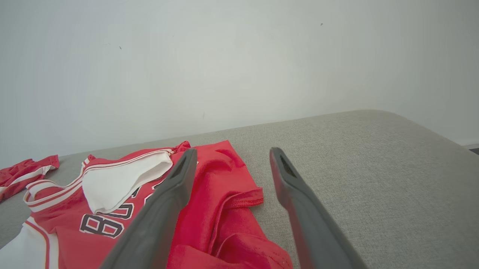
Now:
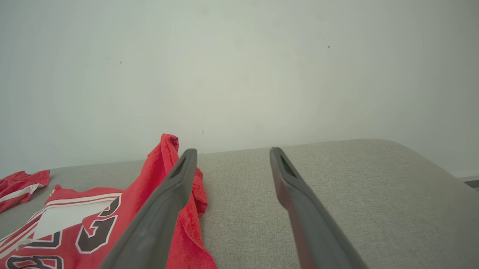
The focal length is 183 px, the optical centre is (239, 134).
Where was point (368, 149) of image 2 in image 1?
[359, 120]
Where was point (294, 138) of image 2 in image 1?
[291, 118]
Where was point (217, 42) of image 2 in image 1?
[215, 27]
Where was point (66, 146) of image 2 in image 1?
[70, 136]
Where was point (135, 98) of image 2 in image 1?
[136, 85]
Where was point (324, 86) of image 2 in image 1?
[317, 66]
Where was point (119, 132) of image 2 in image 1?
[121, 119]
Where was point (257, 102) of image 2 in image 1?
[254, 84]
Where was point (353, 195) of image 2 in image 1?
[346, 155]
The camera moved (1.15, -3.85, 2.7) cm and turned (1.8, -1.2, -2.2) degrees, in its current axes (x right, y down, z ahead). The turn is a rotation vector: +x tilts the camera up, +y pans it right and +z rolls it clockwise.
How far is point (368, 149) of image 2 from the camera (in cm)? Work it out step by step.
In image 1: (359, 120)
Lens distortion: small
With the camera's turn undone = (359, 120) rotated by (-1.8, 1.2, 2.2) degrees = (365, 130)
Disparity in y = 130 - 149 = -19 px
Pixels from centre = 130 - 134 = -4 px
Depth = (focal length * move down - pixels from centre * move ahead) / disparity = (183 * (-3.85) - (-4) * 2.7) / (-19) = (-704.55 - (-10.8)) / (-19) = -693.75 / (-19) = 36.5 cm
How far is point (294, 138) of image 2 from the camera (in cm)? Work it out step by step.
In image 1: (291, 118)
Lens distortion: small
With the camera's turn undone = (291, 118) rotated by (-1.8, 1.2, 2.2) degrees = (296, 126)
Disparity in y = 126 - 138 = -12 px
Pixels from centre = 126 - 134 = -8 px
Depth = (focal length * move down - pixels from centre * move ahead) / disparity = (183 * (-3.85) - (-8) * 2.7) / (-12) = (-704.55 - (-21.6)) / (-12) = -682.95 / (-12) = 56.9 cm
